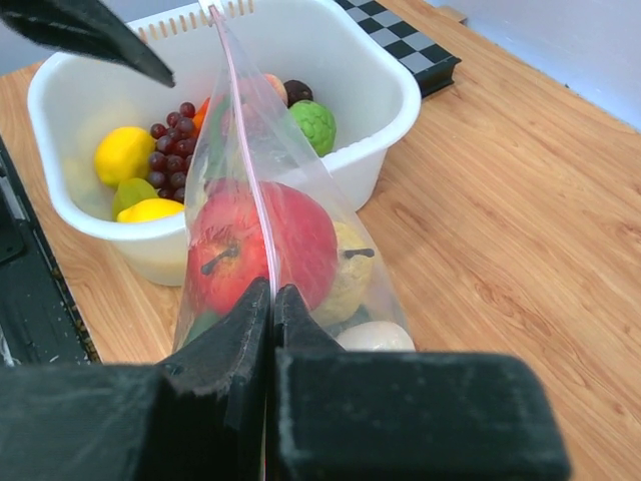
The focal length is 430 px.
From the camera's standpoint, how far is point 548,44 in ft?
2.149

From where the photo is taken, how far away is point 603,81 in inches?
24.50

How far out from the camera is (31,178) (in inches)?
20.67

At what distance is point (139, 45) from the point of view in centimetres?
19.6

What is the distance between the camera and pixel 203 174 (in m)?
0.219

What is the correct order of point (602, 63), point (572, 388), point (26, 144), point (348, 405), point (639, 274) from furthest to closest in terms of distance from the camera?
point (602, 63)
point (26, 144)
point (639, 274)
point (572, 388)
point (348, 405)

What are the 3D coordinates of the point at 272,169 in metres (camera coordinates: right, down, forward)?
(-0.021, -0.031, 0.189)

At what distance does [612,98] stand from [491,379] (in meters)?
0.737

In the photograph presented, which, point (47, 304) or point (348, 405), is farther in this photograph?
point (47, 304)

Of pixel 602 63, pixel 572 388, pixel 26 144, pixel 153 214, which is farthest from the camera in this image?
pixel 602 63

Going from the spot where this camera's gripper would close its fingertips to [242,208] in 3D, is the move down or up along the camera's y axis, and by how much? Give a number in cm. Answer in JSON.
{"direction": "up", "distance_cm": 3.2}

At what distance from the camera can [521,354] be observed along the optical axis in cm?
42.6

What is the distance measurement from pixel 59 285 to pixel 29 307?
0.128ft

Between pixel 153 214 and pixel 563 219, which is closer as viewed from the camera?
pixel 153 214

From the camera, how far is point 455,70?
2.162 feet

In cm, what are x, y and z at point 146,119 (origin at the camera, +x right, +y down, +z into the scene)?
(-21.9, -15.2, 52.4)

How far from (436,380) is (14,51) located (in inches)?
34.51

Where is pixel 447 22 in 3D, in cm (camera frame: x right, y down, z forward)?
(21.1, -36.4, 72.7)

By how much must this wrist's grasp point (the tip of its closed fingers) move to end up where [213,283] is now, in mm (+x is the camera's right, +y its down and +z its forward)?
(-34, 3, 50)

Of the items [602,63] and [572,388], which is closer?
[572,388]

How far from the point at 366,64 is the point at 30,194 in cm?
43.5

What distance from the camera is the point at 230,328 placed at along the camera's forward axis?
0.326ft

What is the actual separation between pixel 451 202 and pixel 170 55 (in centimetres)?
37.4

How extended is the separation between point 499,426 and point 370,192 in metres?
0.463

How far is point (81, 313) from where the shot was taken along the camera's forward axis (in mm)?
431

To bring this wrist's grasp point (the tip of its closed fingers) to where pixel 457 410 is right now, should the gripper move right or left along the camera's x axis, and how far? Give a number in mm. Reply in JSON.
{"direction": "right", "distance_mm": 26}

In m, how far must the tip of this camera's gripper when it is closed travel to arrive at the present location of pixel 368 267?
0.092
